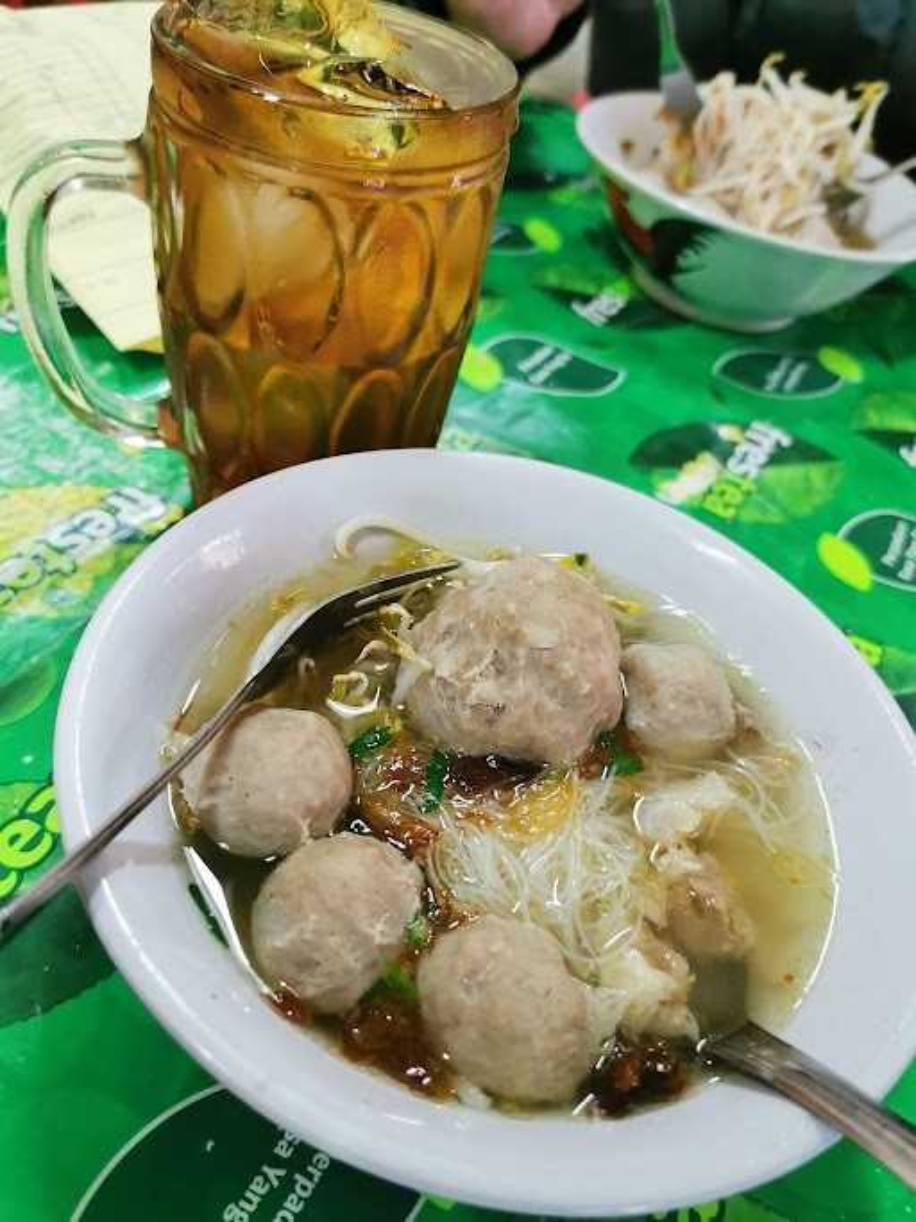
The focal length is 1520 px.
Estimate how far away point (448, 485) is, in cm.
45.0
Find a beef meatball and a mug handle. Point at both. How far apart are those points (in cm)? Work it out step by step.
Beef meatball: at (519, 664), depth ≈ 39.5 cm
Mug handle: at (40, 287), depth ≈ 43.4 cm
Offset in the image plane ≈ 17.2 cm
Depth offset = 43.4 - 39.5 = 3.9 cm
Straight-line distance = √(offset in the image plane² + depth offset²) = √(17.2² + 3.9²) = 17.6 cm
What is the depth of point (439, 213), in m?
0.415
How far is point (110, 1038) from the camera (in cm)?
36.0
